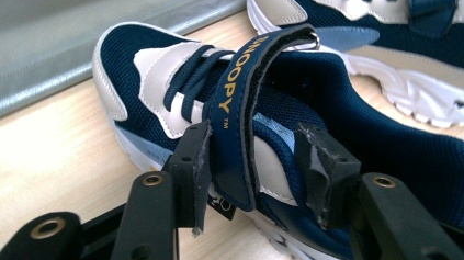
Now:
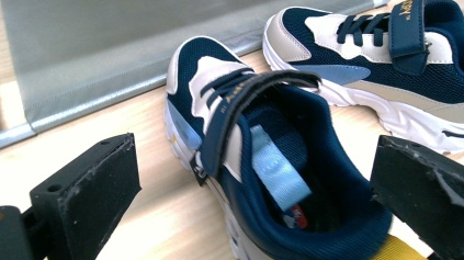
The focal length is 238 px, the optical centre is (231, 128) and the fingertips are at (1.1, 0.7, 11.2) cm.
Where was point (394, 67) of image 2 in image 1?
[410, 28]
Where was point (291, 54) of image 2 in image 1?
[282, 15]
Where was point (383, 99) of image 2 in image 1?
[390, 67]
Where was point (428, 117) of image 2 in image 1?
[441, 87]
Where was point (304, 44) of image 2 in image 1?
[298, 1]
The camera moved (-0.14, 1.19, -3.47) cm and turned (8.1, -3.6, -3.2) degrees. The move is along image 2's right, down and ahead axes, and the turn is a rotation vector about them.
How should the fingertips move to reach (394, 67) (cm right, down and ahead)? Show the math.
Same point in image 1: (410, 28)
Lens distortion: small
With the camera's turn undone = (410, 28) rotated by (-8.1, 3.6, 3.2) degrees = (430, 72)
Parallax in x = 430 - 394 = 36 px
Pixels from centre = 430 - 231 = 199 px
Depth = (focal length · move right - pixels from centre · move ahead) / parallax = (238 · (-0.14) - 199 · (-3.47)) / 36 = (-33.32 - (-690.53)) / 36 = 657.21 / 36 = 18.3 cm
Right of the camera ≈ 12.7 cm
Down from the camera ≈ -4.8 cm
From the fingertips = (right, down, depth) - fingertips = (12.7, -4.8, 18.3) - (1.1, 0.7, 11.2) = (11.6, -5.5, 7.1) cm
Is that point where the fingertips would close? no
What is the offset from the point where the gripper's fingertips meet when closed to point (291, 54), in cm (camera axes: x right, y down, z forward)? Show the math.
Same point in image 1: (282, 15)
Lens distortion: small
With the camera's turn undone = (282, 15) rotated by (-8.1, 3.6, 3.2) degrees = (300, 56)
Parallax in x = 300 - 291 = 9 px, too small to triangulate
Estimated depth ≈ 22.3 cm
Right of the camera = (x - centre x) · depth / focal length = (291 - 231) · 22.3 / 238 = 5.6 cm
Down from the camera = (y - centre y) · depth / focal length = (54 - 128) · 22.3 / 238 = -6.9 cm
From the fingertips = (right, down, depth) - fingertips = (5.6, -6.9, 22.3) - (1.1, 0.7, 11.2) = (4.5, -7.6, 11.1) cm
Is that point where the fingertips would close? no
